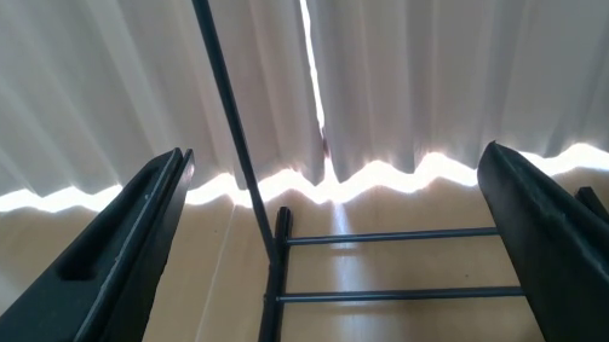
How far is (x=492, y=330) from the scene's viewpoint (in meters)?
0.73

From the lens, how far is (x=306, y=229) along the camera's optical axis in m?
1.01

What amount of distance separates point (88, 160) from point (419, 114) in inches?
36.05

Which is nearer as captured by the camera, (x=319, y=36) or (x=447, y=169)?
(x=319, y=36)

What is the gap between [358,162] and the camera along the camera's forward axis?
3.493ft

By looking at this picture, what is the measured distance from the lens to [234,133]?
65.6cm

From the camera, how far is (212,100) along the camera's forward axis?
0.96 meters

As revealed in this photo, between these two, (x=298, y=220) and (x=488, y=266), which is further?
(x=298, y=220)

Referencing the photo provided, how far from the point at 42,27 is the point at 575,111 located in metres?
1.24

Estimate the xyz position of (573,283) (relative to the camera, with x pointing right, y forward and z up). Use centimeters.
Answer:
(9.4, 13.4, -3.9)

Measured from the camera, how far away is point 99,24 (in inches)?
34.20

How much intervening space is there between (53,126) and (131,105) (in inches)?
8.91

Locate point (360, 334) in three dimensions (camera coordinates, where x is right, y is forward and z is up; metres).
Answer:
(0.110, 0.765, -0.324)

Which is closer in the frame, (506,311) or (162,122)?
(506,311)

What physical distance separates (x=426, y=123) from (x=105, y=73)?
0.80m

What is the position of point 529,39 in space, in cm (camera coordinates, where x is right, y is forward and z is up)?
(48.1, 83.1, 28.2)

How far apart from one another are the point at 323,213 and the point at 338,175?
113 mm

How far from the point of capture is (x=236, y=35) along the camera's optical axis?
2.869 feet

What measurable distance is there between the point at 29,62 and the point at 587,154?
4.592ft

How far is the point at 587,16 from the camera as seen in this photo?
78.6 centimetres

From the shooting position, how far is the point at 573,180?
971mm
